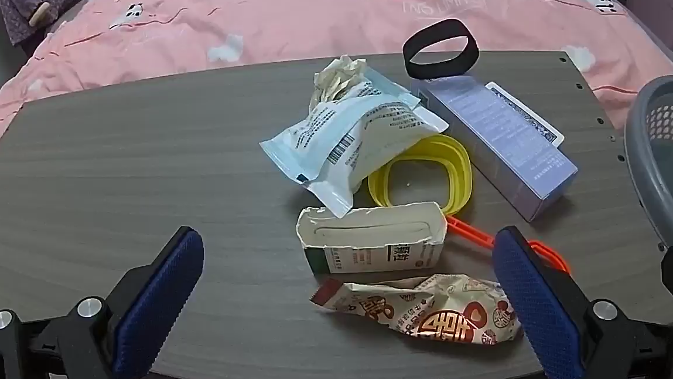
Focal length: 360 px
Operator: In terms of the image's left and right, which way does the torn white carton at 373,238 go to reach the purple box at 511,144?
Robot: right
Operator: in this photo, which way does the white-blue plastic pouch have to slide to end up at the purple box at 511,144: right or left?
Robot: right
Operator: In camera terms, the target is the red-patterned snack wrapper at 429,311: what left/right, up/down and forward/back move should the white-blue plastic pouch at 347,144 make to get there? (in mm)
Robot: 45 to the right, 92 down and 36 back
